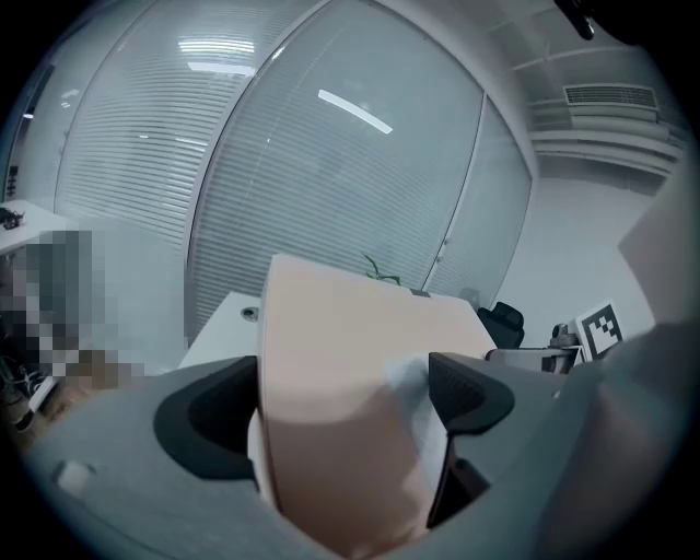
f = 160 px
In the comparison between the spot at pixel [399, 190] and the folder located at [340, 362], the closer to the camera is the folder located at [340, 362].
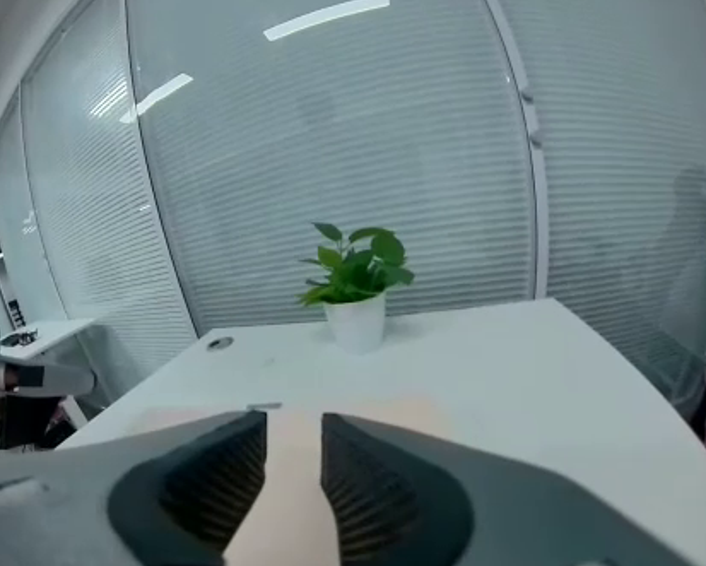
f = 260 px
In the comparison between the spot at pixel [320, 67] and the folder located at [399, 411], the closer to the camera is the folder located at [399, 411].
